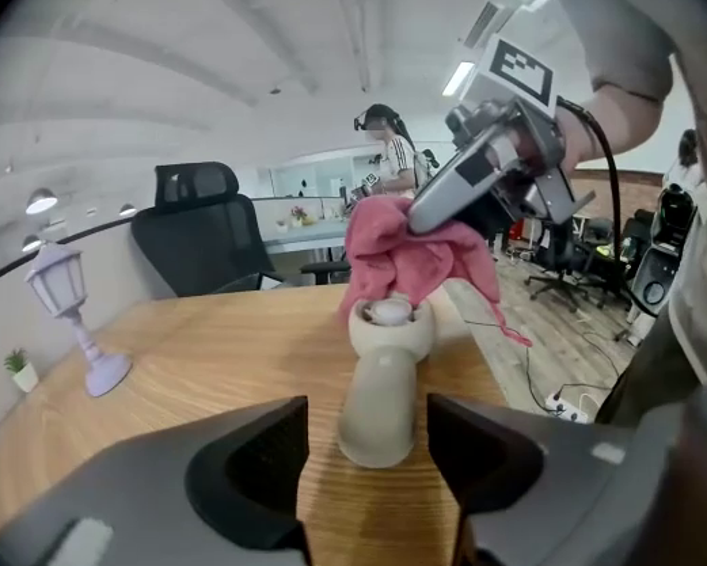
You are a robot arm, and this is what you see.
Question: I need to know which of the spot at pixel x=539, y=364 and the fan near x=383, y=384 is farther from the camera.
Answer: The spot at pixel x=539, y=364

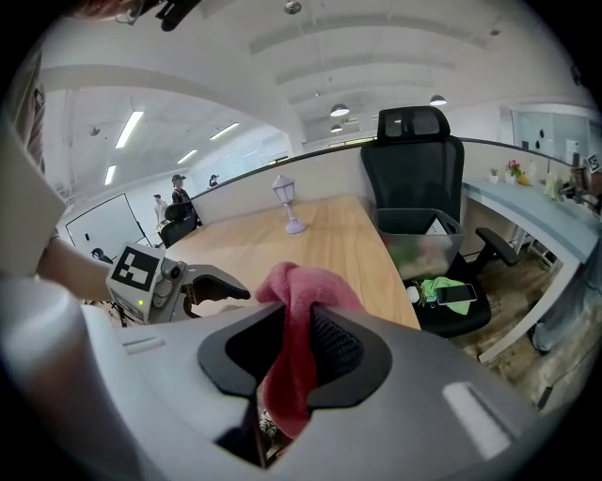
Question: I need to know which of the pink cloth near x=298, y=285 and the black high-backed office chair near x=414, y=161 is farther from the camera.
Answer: The black high-backed office chair

